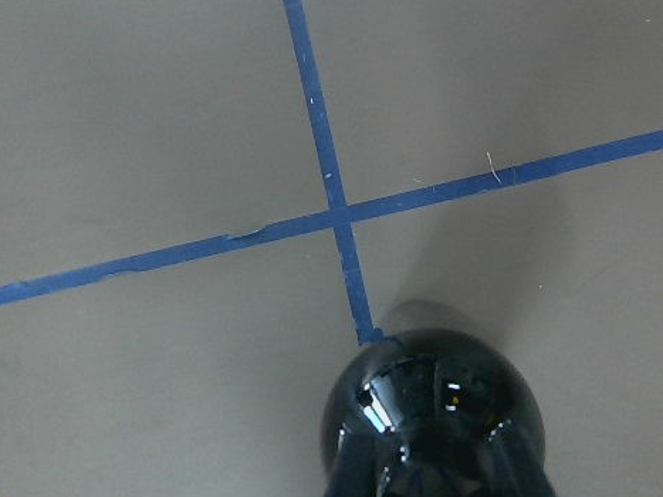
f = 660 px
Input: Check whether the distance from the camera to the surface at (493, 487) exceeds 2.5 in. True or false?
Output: true
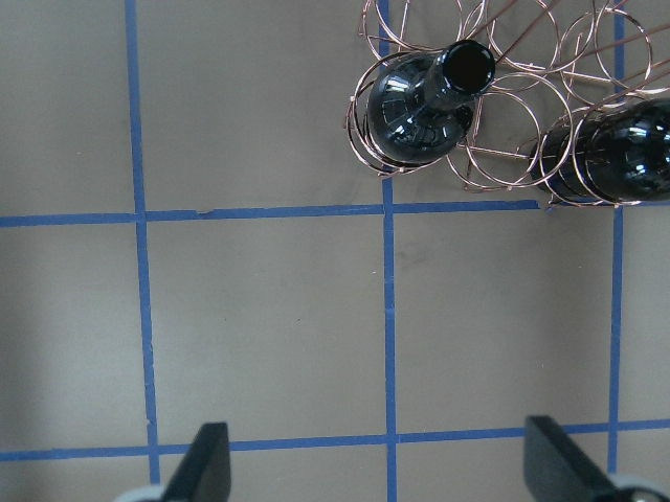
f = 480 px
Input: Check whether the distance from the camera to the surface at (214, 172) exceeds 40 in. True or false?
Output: false
